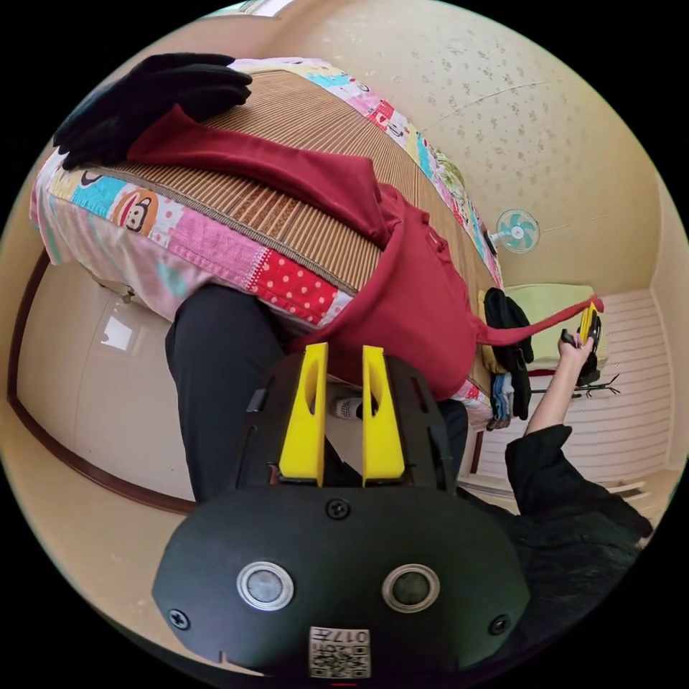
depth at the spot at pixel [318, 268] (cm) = 29.3
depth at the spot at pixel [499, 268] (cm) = 155.5
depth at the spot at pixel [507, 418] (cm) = 95.0
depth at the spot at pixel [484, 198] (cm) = 128.4
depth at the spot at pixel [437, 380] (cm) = 51.0
